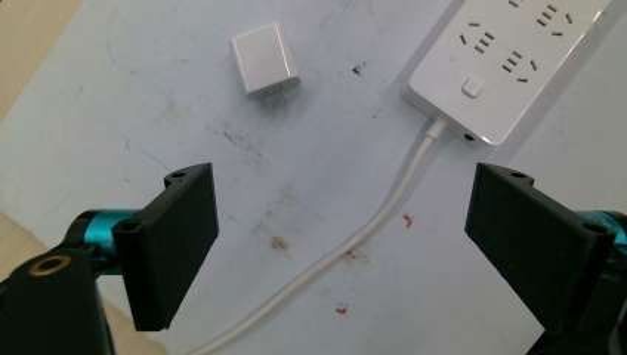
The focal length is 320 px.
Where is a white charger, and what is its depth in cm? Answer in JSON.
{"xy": [266, 65], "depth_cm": 25.4}
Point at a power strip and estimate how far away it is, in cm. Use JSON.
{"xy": [507, 42], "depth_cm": 24.0}
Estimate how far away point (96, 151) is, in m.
0.293
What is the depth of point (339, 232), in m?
0.277
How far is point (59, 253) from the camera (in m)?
0.068
